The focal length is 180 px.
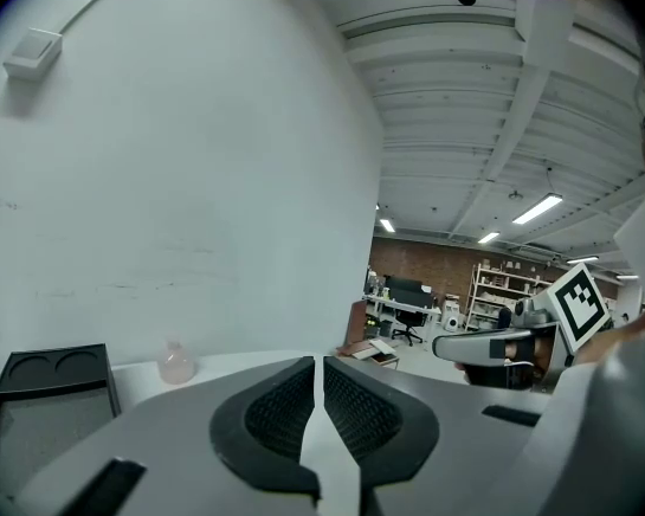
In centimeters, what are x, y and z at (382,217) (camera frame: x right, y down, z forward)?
(174.5, -119.7, 497.2)

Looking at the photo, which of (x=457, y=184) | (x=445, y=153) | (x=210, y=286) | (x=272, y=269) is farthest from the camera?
(x=457, y=184)

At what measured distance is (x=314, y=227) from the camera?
2.719 feet

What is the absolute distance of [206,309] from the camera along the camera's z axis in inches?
16.48

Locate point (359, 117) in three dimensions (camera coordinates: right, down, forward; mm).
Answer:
(272, -1044, 1127)

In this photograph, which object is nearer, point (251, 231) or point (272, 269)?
point (251, 231)

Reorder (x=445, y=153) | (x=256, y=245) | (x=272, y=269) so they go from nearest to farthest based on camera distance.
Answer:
(x=256, y=245), (x=272, y=269), (x=445, y=153)

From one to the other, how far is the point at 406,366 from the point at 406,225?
13.519ft

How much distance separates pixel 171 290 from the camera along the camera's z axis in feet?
1.10

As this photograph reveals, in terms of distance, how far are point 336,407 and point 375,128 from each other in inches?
79.01

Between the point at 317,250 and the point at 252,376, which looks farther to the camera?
the point at 317,250

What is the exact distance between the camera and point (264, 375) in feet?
0.26

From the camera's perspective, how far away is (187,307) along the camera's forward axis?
0.37 metres

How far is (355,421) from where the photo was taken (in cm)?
6.8

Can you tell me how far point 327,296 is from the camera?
1046 millimetres

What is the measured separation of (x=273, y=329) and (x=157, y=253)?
49.7cm

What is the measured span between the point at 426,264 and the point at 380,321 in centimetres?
279.0

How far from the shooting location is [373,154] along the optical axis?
150.1 cm

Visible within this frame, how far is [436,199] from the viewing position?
3.23m

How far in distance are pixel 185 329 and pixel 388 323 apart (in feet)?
12.48

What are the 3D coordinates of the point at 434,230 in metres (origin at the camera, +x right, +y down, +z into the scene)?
(3.458, -0.895, 4.955)

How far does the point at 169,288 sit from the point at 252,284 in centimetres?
25.5
